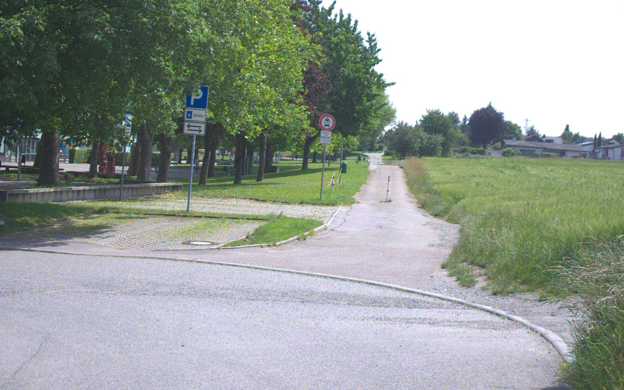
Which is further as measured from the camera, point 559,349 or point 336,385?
point 559,349

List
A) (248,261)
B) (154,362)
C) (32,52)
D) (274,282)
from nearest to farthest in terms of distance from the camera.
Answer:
(154,362) → (274,282) → (248,261) → (32,52)

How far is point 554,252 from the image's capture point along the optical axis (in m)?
15.8

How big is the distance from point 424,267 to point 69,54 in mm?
10997

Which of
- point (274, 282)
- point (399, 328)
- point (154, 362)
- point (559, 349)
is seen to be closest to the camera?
point (154, 362)

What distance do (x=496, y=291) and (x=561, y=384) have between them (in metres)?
6.90

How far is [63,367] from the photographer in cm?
925

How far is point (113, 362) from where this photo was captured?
942cm

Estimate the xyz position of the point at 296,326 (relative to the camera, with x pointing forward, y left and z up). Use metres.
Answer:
(11.87, 0.16, -1.34)

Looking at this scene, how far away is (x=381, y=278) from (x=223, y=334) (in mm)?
6544

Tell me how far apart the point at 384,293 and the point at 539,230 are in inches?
142

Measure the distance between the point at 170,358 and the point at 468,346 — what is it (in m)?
2.79

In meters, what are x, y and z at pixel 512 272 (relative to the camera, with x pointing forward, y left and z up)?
(16.43, -2.86, -1.09)

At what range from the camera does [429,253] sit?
2283 centimetres

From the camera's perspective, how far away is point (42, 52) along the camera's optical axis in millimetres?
23461

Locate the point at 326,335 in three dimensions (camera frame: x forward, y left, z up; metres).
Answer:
(11.28, -0.14, -1.36)

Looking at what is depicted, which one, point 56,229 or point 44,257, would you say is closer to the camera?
point 44,257

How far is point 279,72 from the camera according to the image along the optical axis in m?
50.3

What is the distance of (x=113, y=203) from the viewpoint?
3418cm

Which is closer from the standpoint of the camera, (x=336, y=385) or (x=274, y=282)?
(x=336, y=385)

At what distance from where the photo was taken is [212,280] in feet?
56.4

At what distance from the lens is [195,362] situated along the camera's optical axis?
31.3 ft

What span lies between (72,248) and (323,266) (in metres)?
5.91
